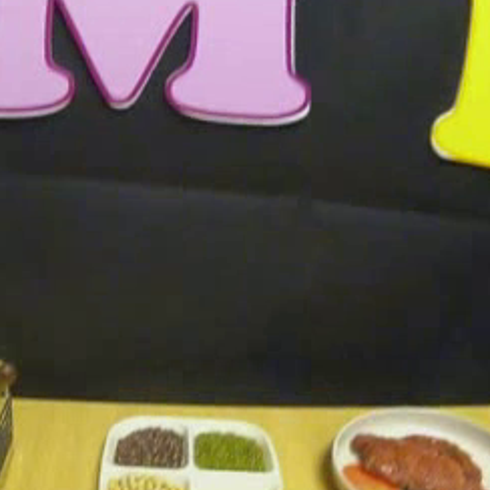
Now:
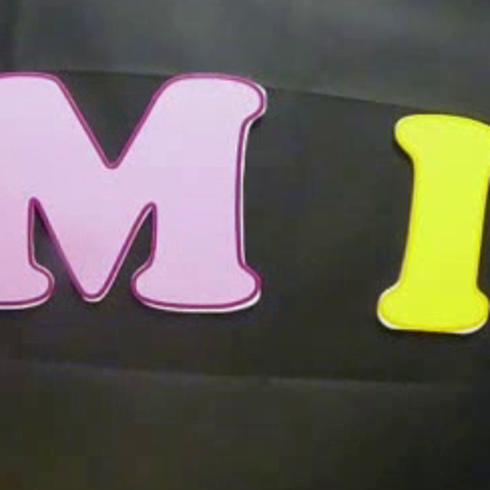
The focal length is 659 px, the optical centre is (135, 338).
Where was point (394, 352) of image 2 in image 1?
[445, 183]
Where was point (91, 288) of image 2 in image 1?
[119, 92]
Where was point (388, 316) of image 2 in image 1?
[442, 143]
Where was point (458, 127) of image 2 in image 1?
out of view
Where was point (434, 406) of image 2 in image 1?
[484, 245]
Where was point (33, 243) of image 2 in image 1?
[52, 43]
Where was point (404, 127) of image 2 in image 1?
out of view
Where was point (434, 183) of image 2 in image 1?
out of view
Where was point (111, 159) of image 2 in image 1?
out of view
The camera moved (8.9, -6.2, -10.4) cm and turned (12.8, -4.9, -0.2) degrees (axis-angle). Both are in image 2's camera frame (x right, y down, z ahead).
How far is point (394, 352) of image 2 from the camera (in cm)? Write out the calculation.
Same point in image 1: (445, 183)
Lens distortion: too large to triangulate
Depth by eye ≈ 77.1 cm
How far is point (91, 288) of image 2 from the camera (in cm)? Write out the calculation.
Same point in image 1: (119, 92)
Lens distortion: too large to triangulate
Depth by eye ≈ 75.6 cm
